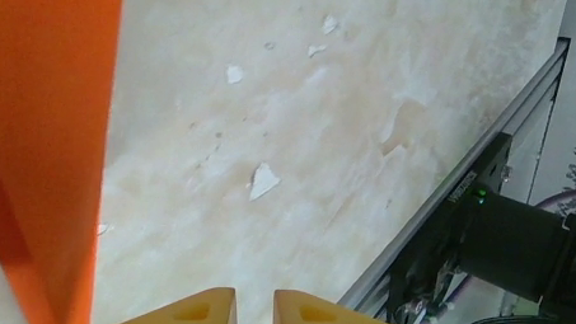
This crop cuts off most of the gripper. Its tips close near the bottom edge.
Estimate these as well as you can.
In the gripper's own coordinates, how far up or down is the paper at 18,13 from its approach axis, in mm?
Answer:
Go 52 millimetres up.
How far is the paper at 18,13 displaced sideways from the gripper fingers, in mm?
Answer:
Probably 42 millimetres to the left.
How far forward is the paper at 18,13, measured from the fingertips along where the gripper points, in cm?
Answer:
1.9 centimetres forward.
